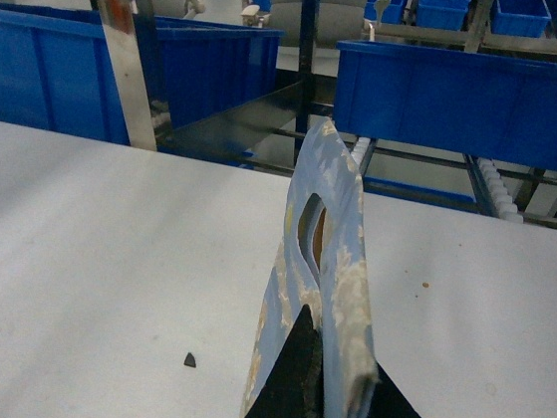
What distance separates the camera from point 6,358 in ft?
0.84

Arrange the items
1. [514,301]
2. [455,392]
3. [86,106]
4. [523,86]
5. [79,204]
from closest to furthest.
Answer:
[455,392], [514,301], [79,204], [86,106], [523,86]

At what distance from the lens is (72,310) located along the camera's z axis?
289mm

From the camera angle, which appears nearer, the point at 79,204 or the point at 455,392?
the point at 455,392

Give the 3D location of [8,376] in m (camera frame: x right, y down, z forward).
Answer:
(-0.170, 0.106, 0.247)

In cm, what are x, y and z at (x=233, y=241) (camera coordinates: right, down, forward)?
(-4.0, 2.9, 35.2)

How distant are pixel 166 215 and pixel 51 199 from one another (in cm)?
12.5

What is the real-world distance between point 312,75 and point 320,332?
1054mm

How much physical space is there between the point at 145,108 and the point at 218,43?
0.35 metres

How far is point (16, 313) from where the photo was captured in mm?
287

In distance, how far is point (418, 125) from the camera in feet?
2.48

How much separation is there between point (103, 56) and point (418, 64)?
51.1cm

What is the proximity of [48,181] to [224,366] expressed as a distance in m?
0.31

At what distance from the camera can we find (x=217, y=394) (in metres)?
0.24

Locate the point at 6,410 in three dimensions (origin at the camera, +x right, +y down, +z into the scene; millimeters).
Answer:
(-160, 119, 230)

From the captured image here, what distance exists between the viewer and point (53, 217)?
1.245 ft

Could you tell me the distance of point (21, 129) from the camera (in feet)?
1.68

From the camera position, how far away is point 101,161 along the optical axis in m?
0.46

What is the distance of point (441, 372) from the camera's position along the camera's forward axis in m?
0.25

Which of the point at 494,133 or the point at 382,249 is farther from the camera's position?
the point at 494,133

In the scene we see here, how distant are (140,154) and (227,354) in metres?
0.29

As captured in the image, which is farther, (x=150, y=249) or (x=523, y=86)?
(x=523, y=86)

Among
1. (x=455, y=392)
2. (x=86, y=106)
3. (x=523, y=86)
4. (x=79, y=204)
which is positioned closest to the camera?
(x=455, y=392)
